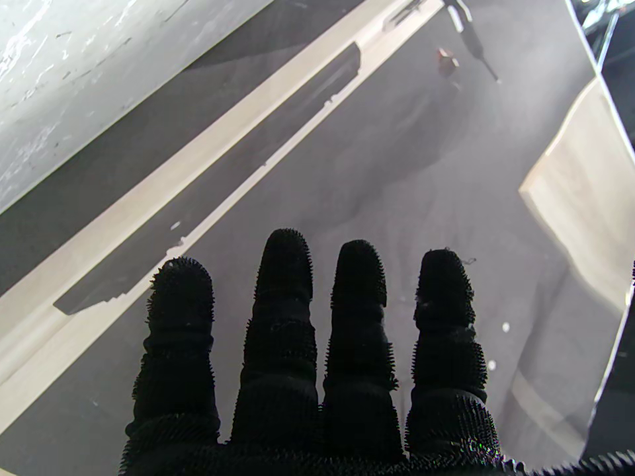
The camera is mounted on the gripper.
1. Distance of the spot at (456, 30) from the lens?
It's about 751 mm away.
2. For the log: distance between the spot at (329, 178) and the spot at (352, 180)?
Best guess: 45 mm.
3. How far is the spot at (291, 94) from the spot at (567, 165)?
About 776 mm apart.
